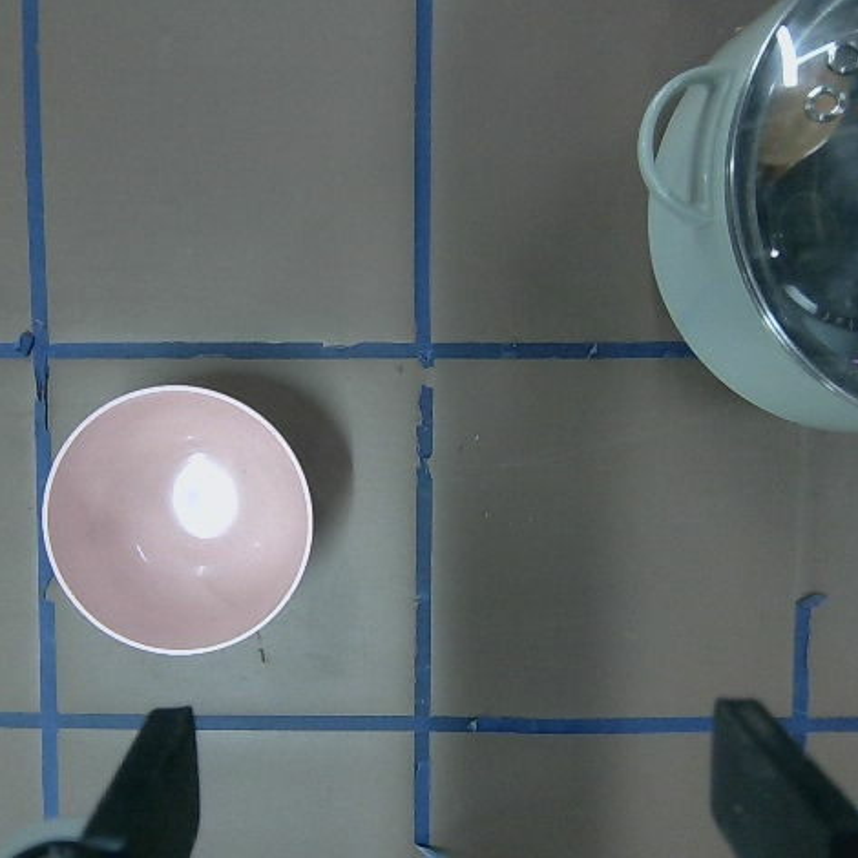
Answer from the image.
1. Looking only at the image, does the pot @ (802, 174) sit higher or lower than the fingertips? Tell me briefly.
In the image, the pot @ (802, 174) appears higher than the fingertips.
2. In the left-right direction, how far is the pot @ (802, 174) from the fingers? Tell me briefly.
Close to 218 mm to the right.
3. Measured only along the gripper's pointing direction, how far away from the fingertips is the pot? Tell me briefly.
330 mm along the approach axis.
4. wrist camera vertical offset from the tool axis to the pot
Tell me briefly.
Target offset 159 mm up.
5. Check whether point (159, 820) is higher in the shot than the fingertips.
No.
